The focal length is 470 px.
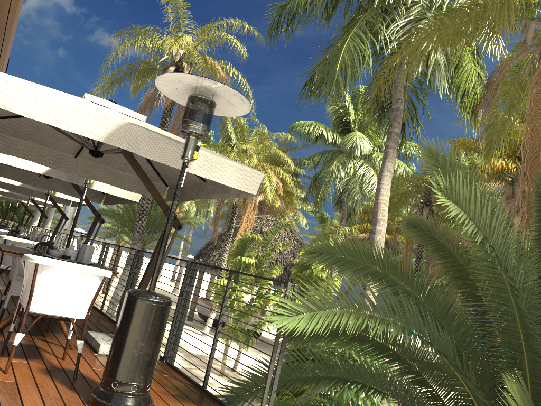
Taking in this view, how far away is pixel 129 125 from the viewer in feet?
11.5

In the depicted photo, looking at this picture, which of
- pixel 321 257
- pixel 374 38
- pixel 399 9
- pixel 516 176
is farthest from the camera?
pixel 516 176

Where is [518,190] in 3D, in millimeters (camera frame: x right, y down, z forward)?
(8694, -122, 16453)

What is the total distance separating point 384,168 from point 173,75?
9.15 meters

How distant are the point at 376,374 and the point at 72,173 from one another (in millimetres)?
3996

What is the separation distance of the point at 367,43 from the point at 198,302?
18739 mm

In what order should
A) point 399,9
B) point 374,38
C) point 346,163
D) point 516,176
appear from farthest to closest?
1. point 346,163
2. point 516,176
3. point 374,38
4. point 399,9

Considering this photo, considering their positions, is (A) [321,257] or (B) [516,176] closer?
(A) [321,257]

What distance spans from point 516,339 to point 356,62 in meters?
8.55

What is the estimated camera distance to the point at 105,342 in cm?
433

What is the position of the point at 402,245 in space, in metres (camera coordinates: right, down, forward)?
(9.27, 3.61, 32.81)

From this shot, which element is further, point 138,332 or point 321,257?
point 321,257

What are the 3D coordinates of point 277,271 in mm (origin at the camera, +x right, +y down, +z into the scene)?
(236, 2565, 15530)

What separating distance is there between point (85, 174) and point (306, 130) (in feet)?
75.4

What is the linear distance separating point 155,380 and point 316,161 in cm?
2564

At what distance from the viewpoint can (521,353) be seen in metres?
4.15

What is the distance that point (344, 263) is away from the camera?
182 inches

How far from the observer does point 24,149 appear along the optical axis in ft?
17.2

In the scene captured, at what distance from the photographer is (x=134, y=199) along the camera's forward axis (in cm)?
690

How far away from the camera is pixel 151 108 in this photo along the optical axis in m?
19.5

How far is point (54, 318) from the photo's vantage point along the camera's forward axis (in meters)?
3.72

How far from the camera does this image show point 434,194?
19.6 meters

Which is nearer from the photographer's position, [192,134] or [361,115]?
[192,134]
